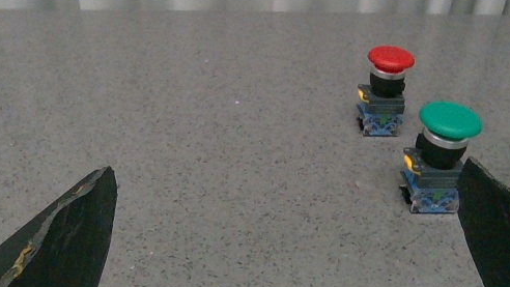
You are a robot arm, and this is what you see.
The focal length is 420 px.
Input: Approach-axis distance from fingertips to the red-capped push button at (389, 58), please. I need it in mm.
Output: 229 mm.
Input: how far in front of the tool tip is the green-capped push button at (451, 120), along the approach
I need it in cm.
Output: 13.7 cm.
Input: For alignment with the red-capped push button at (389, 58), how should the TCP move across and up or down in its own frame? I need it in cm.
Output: 11.2 cm right, 7.8 cm down.
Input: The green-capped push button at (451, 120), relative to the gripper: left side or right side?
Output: Right.
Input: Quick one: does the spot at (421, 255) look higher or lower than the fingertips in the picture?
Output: Lower.
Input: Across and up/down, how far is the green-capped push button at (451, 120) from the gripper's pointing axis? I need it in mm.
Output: 123 mm right, 77 mm down.
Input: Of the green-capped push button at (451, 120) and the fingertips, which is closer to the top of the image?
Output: The green-capped push button at (451, 120).
